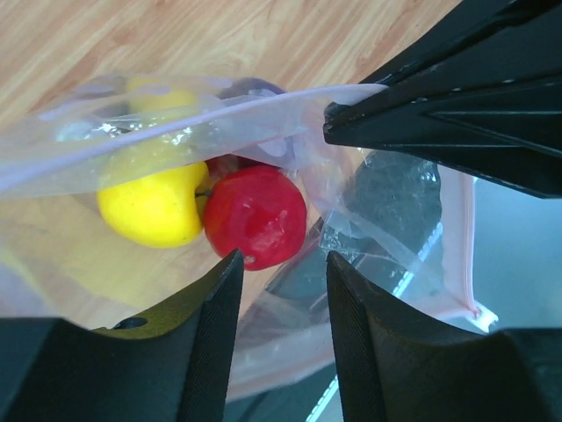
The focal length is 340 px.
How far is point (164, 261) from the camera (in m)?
0.333
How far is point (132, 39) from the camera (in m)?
0.319
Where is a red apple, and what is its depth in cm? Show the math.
Position in the image: (255, 214)
Edges: (239, 170), (271, 265)
Span in pixels = sqrt((271 - 239)^2 + (265 - 170)^2) = 100 px
True span ≈ 7.3 cm
Depth = focal length * true span / span in pixels = 340 * 7.3 / 100 = 24.8 cm
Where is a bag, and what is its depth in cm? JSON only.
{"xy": [67, 265], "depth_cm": 30.8}
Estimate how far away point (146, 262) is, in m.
0.328
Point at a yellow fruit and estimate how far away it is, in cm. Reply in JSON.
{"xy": [151, 210], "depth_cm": 22.5}
